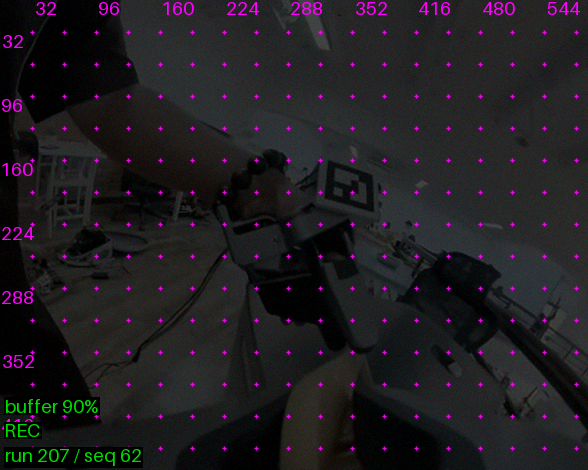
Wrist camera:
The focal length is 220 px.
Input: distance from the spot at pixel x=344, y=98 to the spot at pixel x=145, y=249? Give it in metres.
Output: 3.57 m.
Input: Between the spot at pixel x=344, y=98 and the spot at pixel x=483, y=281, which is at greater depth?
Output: The spot at pixel x=344, y=98.
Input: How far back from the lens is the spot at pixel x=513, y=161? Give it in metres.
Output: 2.63 m.
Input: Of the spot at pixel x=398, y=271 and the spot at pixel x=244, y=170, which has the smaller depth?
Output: The spot at pixel x=244, y=170.
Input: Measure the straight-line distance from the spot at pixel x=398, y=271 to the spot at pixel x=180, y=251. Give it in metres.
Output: 2.13 m.
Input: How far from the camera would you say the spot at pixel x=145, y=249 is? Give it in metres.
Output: 1.99 m.
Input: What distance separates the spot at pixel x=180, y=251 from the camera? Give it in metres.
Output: 2.21 m.
